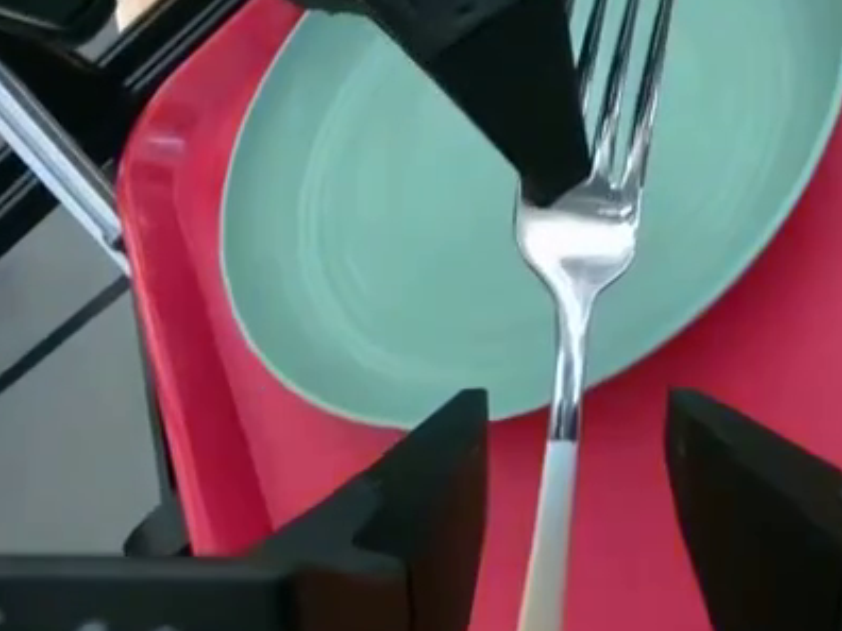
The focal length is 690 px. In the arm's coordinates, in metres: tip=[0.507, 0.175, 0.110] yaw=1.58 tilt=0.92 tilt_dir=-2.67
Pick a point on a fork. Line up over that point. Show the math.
Fork: pixel (566, 275)
Where the gripper would land: (733, 498)
Offset right in the image: about -0.006 m
Offset up in the image: about 0.031 m
Image right, in the arm's axes = (cos(yaw), sin(yaw)) = (cos(1.58), sin(1.58)) = (-0.009, 1.000)
Image up, in the arm's axes = (-sin(yaw), cos(yaw)) = (-1.000, -0.009)
Move = offset right * image right + offset up * image up = -0.006 * (-0.009, 1.000) + 0.031 * (-1.000, -0.009) = (-0.031, -0.006) m
New position = tip + move = (0.507, 0.175) + (-0.031, -0.006) = (0.476, 0.169) m
Distance to move = sqrt((-0.031)^2 + (-0.006)^2) = 0.032 m
Lined up before the move (within 0.02 m)? 0.032 >= 0.02, so no
